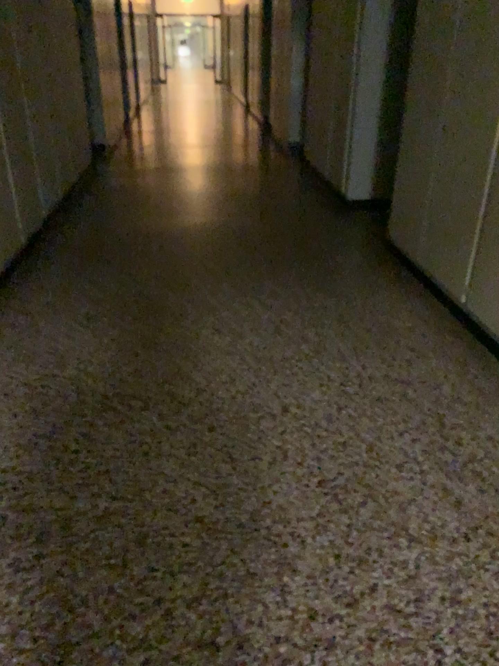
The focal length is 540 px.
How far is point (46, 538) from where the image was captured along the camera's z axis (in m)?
1.69

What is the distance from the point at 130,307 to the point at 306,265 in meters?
1.32

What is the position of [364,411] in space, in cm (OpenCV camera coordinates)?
(49, 36, 230)

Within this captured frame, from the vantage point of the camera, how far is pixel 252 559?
1631 millimetres

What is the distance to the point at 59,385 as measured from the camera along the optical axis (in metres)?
2.46

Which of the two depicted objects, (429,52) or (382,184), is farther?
(382,184)

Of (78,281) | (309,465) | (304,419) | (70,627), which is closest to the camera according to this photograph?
(70,627)

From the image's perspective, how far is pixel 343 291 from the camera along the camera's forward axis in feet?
11.3

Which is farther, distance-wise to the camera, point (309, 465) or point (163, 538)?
point (309, 465)

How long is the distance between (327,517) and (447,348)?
4.38 ft

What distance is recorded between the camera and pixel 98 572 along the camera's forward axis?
62.5 inches

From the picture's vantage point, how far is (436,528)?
1724mm

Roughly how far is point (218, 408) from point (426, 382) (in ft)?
3.15

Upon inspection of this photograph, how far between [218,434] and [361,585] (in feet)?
2.65

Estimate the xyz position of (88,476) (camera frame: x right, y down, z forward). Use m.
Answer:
(-0.57, 0.54, 1.93)

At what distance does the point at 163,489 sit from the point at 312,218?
3457 mm

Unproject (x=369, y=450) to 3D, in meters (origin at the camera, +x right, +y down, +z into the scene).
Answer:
(0.46, 0.48, 2.08)

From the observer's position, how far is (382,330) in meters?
2.95

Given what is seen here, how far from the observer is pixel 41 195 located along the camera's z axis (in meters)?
4.23

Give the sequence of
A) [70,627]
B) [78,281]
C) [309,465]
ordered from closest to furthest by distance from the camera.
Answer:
[70,627]
[309,465]
[78,281]

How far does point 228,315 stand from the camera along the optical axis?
3123 mm

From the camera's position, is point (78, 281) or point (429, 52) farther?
point (78, 281)

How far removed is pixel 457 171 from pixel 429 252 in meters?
0.55
